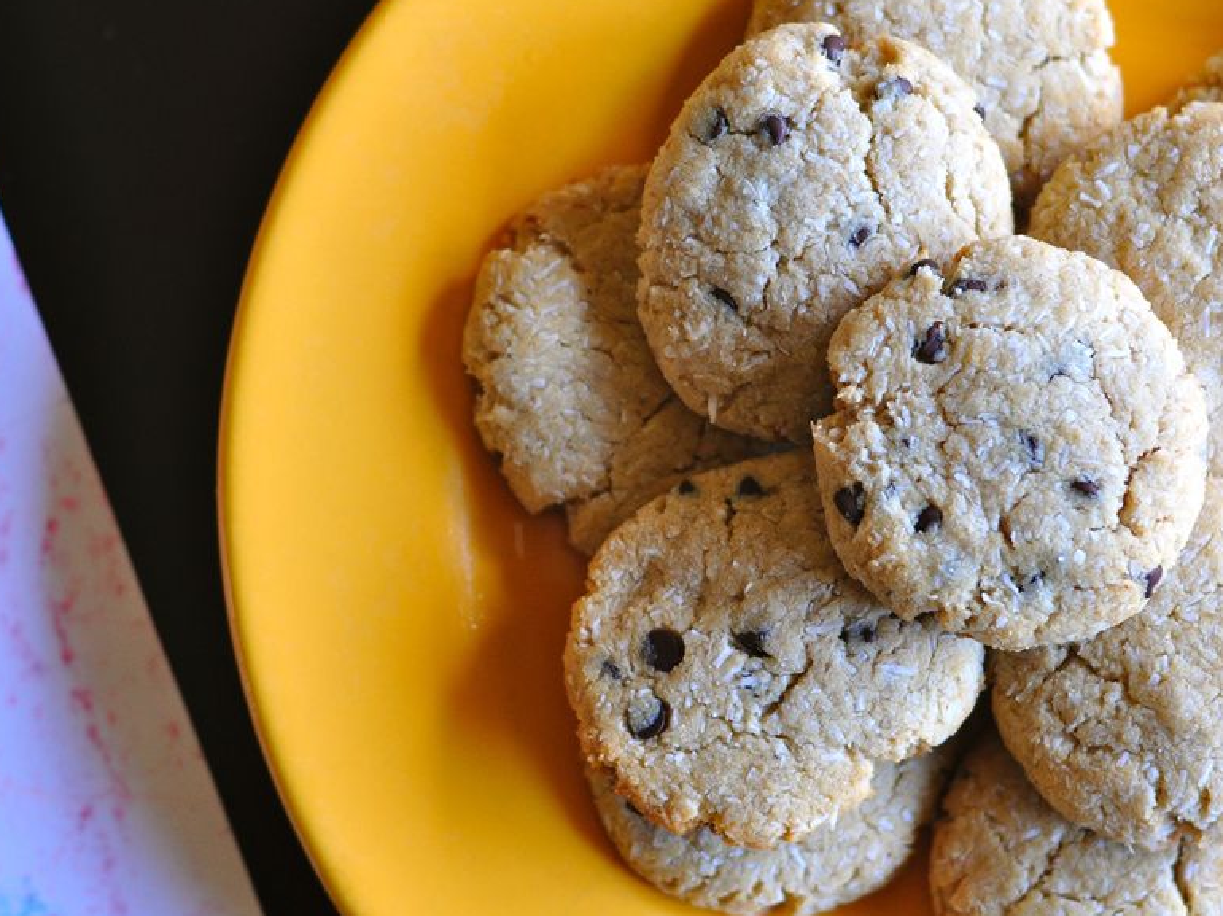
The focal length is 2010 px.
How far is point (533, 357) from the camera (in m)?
0.32
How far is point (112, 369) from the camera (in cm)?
37.0
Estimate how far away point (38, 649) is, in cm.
37.0
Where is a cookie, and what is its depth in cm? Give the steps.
Location: (749, 662)
Edge pixels: (589, 568), (910, 756)
Apparent size = √((910 − 589)² + (756 − 568)²) = 372 px
True size ≈ 5.6 cm
Depth = focal length × true size ÷ apparent size = 2010 × 5.6 ÷ 372 = 30.3 cm
